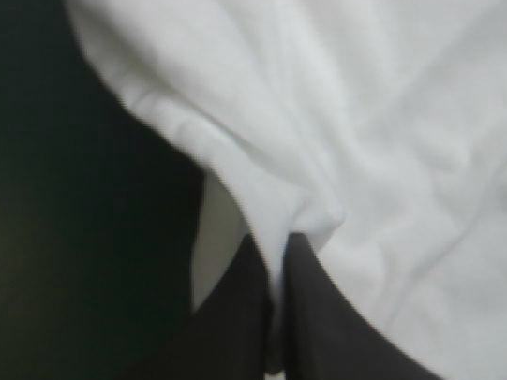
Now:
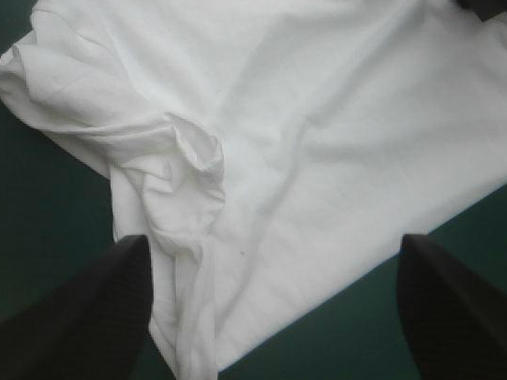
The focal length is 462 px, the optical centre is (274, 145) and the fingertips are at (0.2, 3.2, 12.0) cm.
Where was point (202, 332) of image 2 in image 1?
out of view
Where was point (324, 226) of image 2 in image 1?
[491, 309]
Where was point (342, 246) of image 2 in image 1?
out of view
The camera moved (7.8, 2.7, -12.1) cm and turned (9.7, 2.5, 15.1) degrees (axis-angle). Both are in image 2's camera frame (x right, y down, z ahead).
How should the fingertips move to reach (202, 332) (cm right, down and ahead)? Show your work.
Match in image 1: out of view, so can't triangulate
Estimated depth ≈ 28.4 cm
Right of the camera = (x − centre x) × depth ÷ focal length = (202 − 274) × 28.4 ÷ 462 = -4.4 cm
Down from the camera = (y − centre y) × depth ÷ focal length = (332 − 145) × 28.4 ÷ 462 = 11.5 cm
From the fingertips = (right, down, depth) − fingertips = (-4.4, 11.5, 28.4) − (0.2, 3.2, 12.0) = (-4.6, 8.3, 16.4) cm
Would closing now pinch that exact spot? no
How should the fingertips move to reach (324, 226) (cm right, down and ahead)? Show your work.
Match in image 1: (491, 309)
Lens distortion: small
Corrected for the turn = (491, 309) rotated by (-9.7, -2.5, -15.1) degrees = (527, 333)
Parallax in x = 527 − 324 = 203 px
Pixels from centre = 527 − 274 = 253 px
Depth = (focal length × move right − pixels from centre × move ahead) ÷ parallax = (462 × 7.8 − 253 × (-12.1)) ÷ 203 = (3603.6 − (-3061.3)) ÷ 203 = 6664.9 ÷ 203 = 32.8 cm
Right of the camera = (x − centre x) × depth ÷ focal length = (324 − 274) × 32.8 ÷ 462 = 3.5 cm
Down from the camera = (y − centre y) × depth ÷ focal length = (226 − 145) × 32.8 ÷ 462 = 5.8 cm
From the fingertips = (right, down, depth) − fingertips = (3.5, 5.8, 32.8) − (0.2, 3.2, 12.0) = (3.3, 2.6, 20.8) cm
Would closing now pinch that exact spot? no
